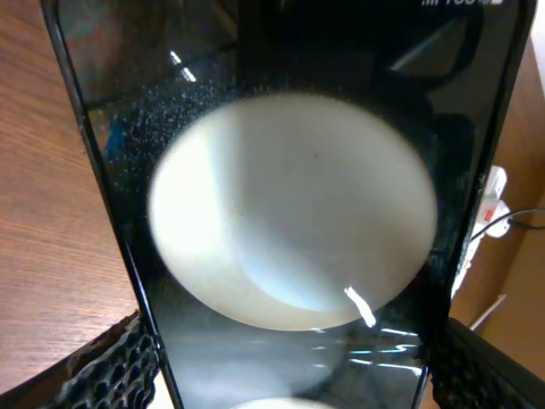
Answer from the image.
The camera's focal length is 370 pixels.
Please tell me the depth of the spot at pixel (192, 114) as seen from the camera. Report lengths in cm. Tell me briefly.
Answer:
It's about 6.9 cm away.
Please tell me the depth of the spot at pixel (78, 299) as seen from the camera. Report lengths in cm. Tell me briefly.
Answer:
It's about 23.3 cm away.
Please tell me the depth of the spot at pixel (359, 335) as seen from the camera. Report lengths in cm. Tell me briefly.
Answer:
It's about 8.7 cm away.
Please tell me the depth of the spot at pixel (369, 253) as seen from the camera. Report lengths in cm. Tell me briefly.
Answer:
It's about 7.8 cm away.
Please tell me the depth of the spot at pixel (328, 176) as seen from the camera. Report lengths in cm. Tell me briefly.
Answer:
It's about 7.3 cm away.
